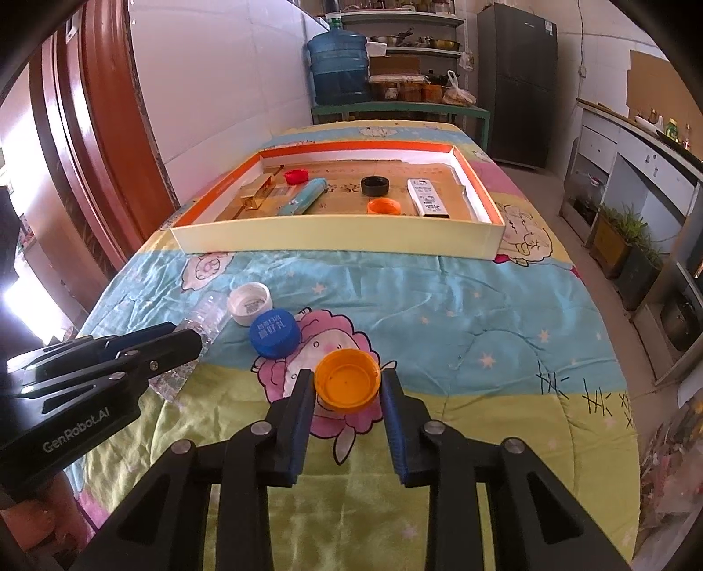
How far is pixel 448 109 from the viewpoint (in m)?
0.90

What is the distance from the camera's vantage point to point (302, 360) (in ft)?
0.49

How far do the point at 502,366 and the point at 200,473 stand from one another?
154 millimetres

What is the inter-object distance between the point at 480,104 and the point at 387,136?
2006 mm

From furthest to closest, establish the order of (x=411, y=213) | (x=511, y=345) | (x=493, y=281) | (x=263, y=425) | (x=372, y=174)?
(x=372, y=174) → (x=411, y=213) → (x=493, y=281) → (x=511, y=345) → (x=263, y=425)

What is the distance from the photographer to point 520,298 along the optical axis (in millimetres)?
167

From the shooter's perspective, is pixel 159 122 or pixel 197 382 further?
pixel 159 122

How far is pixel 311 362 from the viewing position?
0.490 ft

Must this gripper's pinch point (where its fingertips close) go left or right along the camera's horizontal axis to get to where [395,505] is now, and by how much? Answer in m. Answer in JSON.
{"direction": "right", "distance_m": 0.020}

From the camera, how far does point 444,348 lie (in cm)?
14.8

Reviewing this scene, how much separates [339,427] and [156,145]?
435 mm

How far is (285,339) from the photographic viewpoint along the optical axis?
149 millimetres

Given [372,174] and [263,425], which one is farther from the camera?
[372,174]

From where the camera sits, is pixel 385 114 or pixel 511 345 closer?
pixel 511 345

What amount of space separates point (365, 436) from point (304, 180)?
30.0 cm

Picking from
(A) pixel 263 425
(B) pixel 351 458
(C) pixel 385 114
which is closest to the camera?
(A) pixel 263 425

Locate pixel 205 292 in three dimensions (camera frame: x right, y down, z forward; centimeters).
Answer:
(-11.6, -1.1, 19.7)

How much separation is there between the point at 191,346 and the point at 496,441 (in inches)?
6.84

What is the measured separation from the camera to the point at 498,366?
136mm

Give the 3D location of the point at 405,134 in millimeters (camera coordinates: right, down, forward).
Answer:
(123, -375, 490)

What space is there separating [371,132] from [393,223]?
45.9 cm

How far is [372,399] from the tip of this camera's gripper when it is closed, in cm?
1.8

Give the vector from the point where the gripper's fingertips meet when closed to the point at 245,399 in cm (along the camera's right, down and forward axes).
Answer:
(-5.9, 1.5, 0.8)

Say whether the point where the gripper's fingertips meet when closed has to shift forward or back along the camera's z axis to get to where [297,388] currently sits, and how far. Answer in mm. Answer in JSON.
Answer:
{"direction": "back", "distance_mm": 24}

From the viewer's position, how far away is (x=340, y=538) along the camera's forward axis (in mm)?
86

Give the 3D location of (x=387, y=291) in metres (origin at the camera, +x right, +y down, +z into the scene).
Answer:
(0.026, -0.010, 0.180)

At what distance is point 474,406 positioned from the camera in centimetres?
12.3
